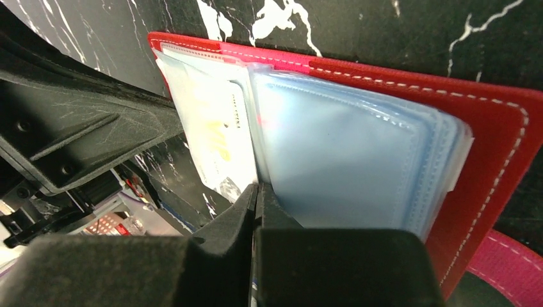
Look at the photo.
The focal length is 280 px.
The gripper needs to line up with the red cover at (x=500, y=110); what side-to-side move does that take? 0.057 meters to the right
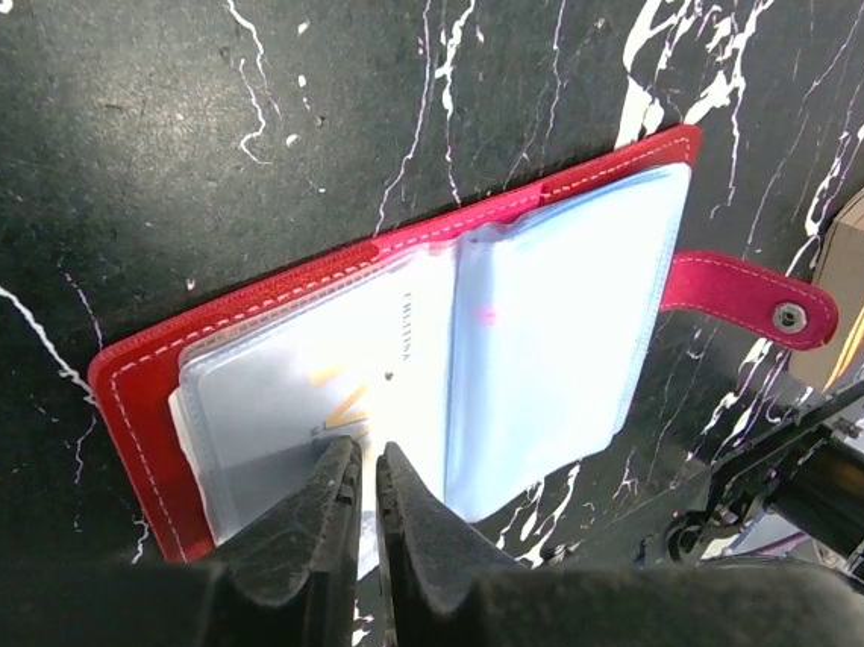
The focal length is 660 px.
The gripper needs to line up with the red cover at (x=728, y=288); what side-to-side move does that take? 0.108 meters to the right
